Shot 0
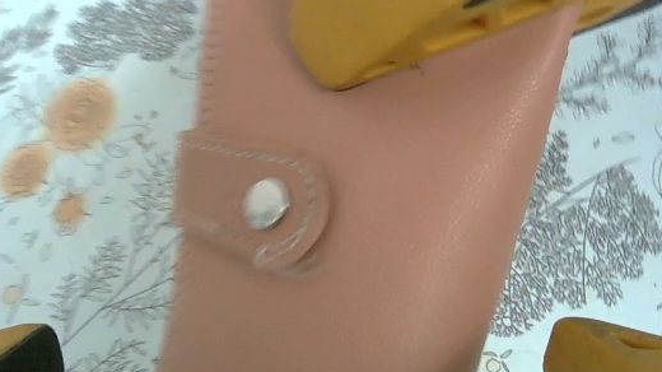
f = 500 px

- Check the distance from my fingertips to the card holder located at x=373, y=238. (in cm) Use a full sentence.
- From the fingertips, the distance to the card holder located at x=373, y=238 comes to 2.4 cm.
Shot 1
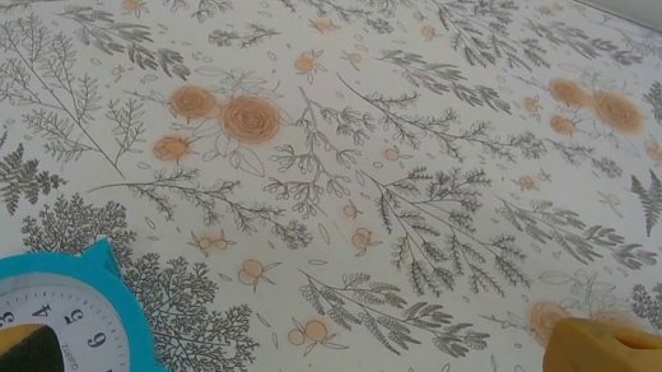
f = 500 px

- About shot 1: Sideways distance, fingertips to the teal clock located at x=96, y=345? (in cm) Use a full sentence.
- The left/right displacement of the teal clock located at x=96, y=345 relative to the tool tip is 9.0 cm to the left.
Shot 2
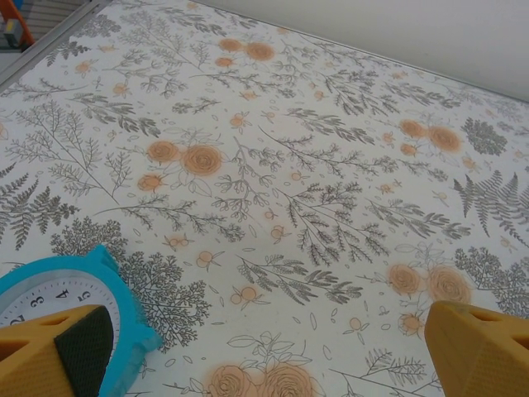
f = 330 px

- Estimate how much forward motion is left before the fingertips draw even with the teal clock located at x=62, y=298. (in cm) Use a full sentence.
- Along the tool axis, the teal clock located at x=62, y=298 sits beyond the tool tip by 10.0 cm.
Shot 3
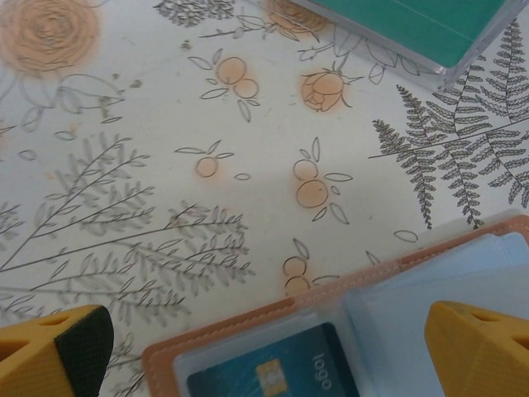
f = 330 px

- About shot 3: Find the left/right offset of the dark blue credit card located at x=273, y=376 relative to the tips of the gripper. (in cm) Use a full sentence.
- Compared with the fingertips, the dark blue credit card located at x=273, y=376 sits off to the side by 0.2 cm to the right.
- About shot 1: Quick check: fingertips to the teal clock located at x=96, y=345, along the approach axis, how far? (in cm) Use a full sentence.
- For the fingertips to be even with the teal clock located at x=96, y=345, the arm must advance 9.5 cm.
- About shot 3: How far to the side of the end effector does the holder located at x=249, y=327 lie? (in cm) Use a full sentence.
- Laterally, the holder located at x=249, y=327 lies away from the gripper tips by 0.6 cm to the left.
